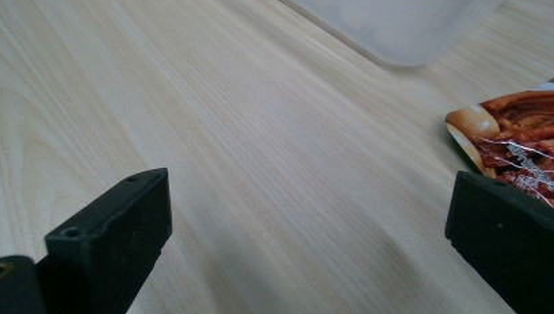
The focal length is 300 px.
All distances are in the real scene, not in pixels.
> what is distance between point x=30, y=22 and point x=258, y=171
about 18.5cm
> Is point x=285, y=149 nearer to the camera than point x=30, y=22, or the other way round?
point x=285, y=149
> How far is point x=458, y=110 to point x=100, y=187?
about 16.8cm
> Estimate the extra distance from the camera to point x=100, y=187 compared with point x=7, y=283.
about 8.2cm
> From where the camera sits, does point x=404, y=34 lie nearer than point x=258, y=171? Reply YES or NO.
NO
> Distance, point x=7, y=283 to point x=404, y=34?
about 20.2cm
